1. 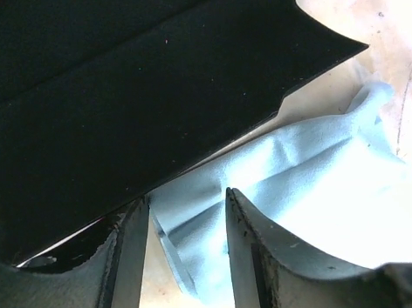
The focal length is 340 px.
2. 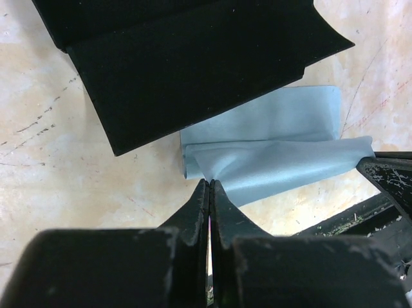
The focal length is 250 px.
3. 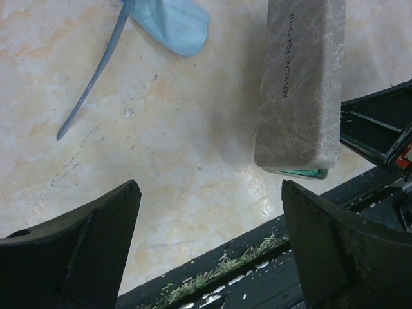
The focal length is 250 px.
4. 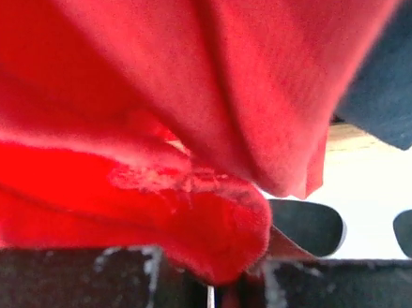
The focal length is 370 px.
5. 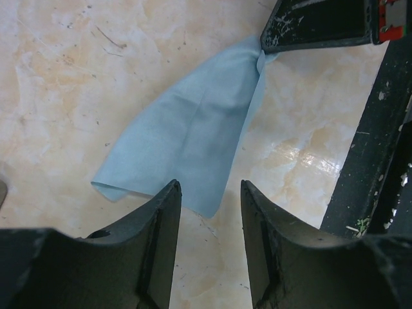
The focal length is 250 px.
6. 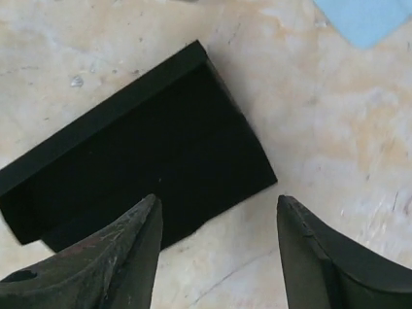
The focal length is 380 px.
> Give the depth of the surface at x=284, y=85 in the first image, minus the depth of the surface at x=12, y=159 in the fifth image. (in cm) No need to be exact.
-3 centimeters
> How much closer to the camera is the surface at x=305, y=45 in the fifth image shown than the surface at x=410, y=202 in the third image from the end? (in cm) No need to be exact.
4 centimeters
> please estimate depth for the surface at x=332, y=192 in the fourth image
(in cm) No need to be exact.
20 centimeters
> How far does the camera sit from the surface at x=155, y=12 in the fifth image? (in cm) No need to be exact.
18 centimeters
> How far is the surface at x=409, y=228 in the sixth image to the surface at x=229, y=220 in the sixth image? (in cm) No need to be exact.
11 centimeters
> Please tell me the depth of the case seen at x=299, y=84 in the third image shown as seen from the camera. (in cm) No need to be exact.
16 centimeters
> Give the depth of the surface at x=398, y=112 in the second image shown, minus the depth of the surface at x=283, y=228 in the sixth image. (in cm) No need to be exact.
10 centimeters
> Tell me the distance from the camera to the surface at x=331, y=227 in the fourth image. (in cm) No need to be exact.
19 centimeters
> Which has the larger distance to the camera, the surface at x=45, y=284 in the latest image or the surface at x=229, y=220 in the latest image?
The surface at x=229, y=220 in the latest image
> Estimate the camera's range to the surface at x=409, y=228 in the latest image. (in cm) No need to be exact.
22 centimeters
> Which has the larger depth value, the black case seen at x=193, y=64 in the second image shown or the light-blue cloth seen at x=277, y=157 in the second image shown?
The light-blue cloth
